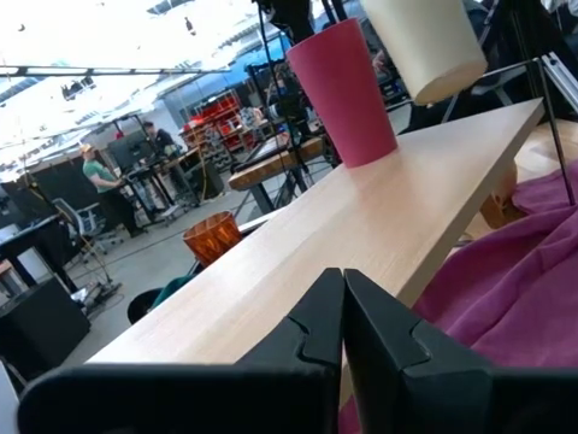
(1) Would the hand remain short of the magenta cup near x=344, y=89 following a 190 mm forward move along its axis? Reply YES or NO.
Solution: YES
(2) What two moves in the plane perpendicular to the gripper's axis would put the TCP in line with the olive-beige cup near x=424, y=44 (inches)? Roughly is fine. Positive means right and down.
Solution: [+3, -3]
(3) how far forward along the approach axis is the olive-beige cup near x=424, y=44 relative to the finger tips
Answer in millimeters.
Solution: 231
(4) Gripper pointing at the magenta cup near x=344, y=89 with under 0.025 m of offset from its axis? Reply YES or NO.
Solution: NO
